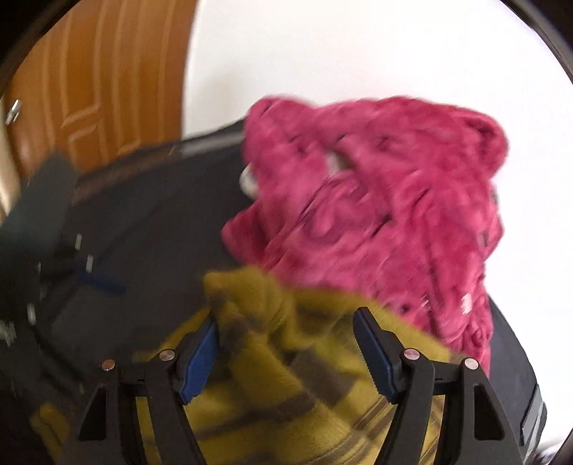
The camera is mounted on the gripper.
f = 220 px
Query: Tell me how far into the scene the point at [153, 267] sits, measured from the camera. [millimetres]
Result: 204 mm.
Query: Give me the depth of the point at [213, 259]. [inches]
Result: 8.9 in.
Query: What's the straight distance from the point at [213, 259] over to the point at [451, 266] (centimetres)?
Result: 24.7 cm.
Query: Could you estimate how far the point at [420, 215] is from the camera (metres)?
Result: 0.183 m.
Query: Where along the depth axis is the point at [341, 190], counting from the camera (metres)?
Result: 0.199 m.
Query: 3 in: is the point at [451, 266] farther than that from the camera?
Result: Yes.
